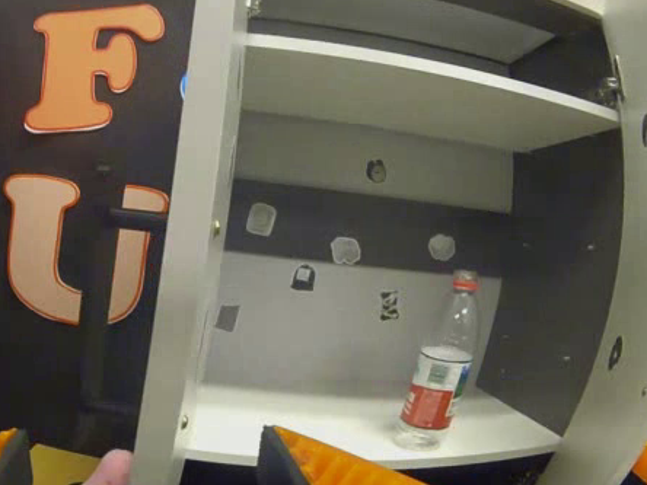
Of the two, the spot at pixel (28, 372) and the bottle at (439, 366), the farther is the spot at pixel (28, 372).
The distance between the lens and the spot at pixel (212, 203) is 16.3 cm.
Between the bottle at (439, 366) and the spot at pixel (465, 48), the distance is 59.3 cm.
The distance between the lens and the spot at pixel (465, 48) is 74.2 cm.
